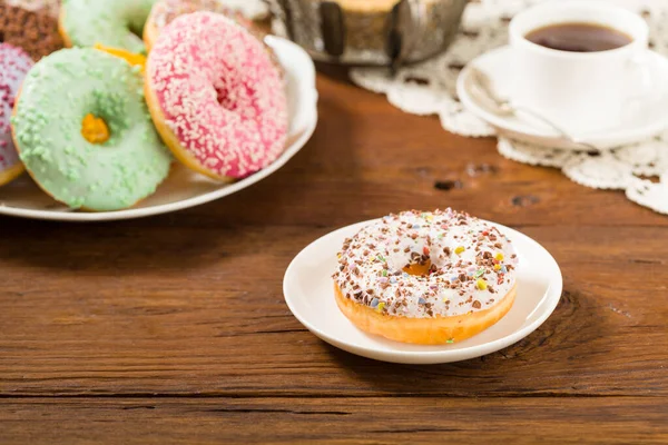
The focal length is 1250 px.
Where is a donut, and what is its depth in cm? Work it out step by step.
Pixel: (426, 276)
Edges: (335, 283), (516, 269)
Apparent span = √((516 - 335)² + (283 - 269)²) = 182 px
Actual span ≈ 8.4 cm
Depth = focal length × actual span / apparent span = 1250 × 8.4 / 182 = 57.7 cm
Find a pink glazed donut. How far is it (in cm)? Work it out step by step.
Pixel: (217, 97)
Edges: (179, 17), (253, 172)
Apparent span = √((253 - 179)² + (172 - 17)²) = 172 px
Actual span ≈ 9.7 cm
Depth = focal length × actual span / apparent span = 1250 × 9.7 / 172 = 70.5 cm
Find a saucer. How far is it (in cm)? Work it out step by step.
Pixel: (352, 339)
Edges: (285, 299), (554, 306)
Apparent span = √((554 - 285)² + (306 - 299)²) = 269 px
Actual span ≈ 13.0 cm
Depth = focal length × actual span / apparent span = 1250 × 13.0 / 269 = 60.4 cm
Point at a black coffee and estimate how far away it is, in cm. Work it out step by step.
Pixel: (578, 37)
Edges: (524, 36), (632, 39)
Apparent span = √((632 - 524)² + (39 - 36)²) = 108 px
Actual span ≈ 6.6 cm
Depth = focal length × actual span / apparent span = 1250 × 6.6 / 108 = 76.4 cm
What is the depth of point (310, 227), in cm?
69.3
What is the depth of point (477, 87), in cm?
79.3
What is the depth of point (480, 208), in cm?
70.1
